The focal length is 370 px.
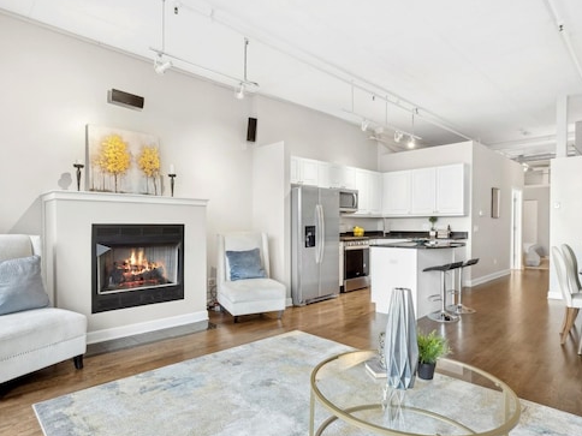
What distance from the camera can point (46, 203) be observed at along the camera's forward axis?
3727mm

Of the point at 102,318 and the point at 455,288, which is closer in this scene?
the point at 102,318

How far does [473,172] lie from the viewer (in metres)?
7.09

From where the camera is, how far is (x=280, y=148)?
5.45 m

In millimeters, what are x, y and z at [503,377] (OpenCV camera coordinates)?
(1666, 1258, 2914)

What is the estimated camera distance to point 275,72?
5032 mm

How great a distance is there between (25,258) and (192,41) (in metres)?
2.77

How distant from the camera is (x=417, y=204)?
7.53 m

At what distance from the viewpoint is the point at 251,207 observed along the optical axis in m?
5.87

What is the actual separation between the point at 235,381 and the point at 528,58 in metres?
4.88

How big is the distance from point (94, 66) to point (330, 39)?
2660mm

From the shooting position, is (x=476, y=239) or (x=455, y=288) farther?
(x=476, y=239)

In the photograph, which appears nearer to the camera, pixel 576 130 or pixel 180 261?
pixel 180 261

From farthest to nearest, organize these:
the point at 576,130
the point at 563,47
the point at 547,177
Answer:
the point at 547,177 > the point at 576,130 > the point at 563,47

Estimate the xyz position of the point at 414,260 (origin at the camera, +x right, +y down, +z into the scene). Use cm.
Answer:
(154, 53, 466)

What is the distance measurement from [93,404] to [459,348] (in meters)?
3.18

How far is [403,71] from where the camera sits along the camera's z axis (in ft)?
16.3

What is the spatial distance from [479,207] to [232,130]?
16.4 feet

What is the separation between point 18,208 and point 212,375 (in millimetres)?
2599

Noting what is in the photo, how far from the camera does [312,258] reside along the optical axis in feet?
18.4

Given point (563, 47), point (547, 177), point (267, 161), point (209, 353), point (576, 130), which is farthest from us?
point (547, 177)

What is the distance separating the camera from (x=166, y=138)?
15.9ft

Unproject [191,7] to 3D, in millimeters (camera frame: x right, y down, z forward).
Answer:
(-930, -1967, 3514)
